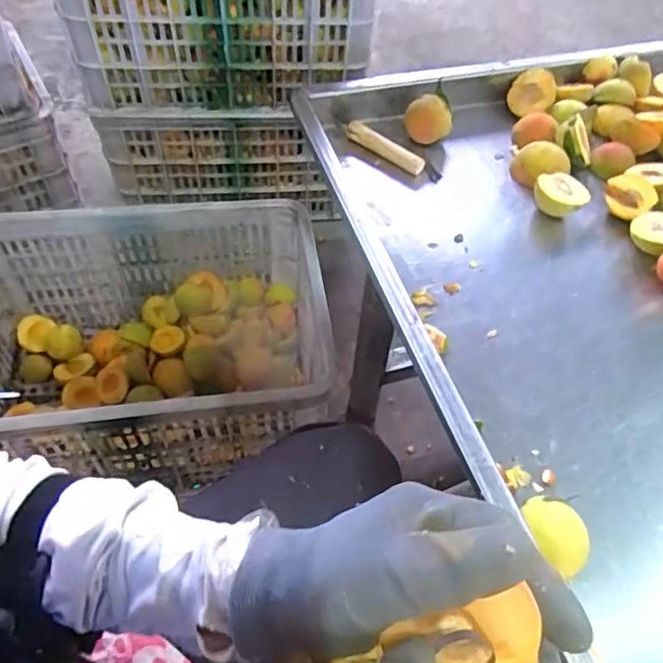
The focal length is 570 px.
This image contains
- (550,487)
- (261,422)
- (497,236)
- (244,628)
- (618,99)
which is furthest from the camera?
(618,99)

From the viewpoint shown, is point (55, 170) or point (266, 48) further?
point (55, 170)

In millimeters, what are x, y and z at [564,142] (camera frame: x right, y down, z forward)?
(298, -242, 727)

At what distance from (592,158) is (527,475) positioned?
46.1 centimetres

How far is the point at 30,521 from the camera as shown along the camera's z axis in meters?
0.293

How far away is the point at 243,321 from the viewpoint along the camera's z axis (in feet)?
3.228

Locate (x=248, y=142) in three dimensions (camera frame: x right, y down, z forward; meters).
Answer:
(-0.155, -0.353, 1.060)

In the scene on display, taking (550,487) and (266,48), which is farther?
(266,48)

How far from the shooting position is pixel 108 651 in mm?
397

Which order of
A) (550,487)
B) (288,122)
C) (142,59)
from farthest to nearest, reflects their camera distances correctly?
(288,122) > (142,59) > (550,487)

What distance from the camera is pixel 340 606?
0.749 feet

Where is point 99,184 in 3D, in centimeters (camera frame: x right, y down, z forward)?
(-52.0, -33.0, 127.3)

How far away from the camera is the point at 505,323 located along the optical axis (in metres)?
0.589

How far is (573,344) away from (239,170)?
29.59 inches

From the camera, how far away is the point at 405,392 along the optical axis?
0.945 m

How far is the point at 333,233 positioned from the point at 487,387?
775mm

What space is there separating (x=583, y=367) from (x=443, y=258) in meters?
0.188

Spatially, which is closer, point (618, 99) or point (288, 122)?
point (618, 99)

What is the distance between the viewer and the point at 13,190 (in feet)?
3.379

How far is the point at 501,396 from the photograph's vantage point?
53.8 cm

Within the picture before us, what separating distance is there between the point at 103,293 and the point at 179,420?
38.4 cm

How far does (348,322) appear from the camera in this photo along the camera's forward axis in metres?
1.092

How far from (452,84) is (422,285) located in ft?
1.092
